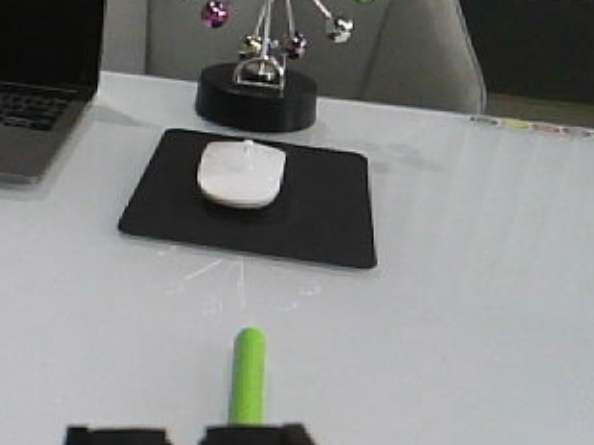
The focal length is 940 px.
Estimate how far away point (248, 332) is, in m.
0.469
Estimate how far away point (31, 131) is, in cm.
71.1
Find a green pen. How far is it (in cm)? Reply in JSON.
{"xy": [250, 342], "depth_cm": 46.3}
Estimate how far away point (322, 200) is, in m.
0.666
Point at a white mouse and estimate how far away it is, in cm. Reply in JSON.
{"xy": [238, 169], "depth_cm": 64.7}
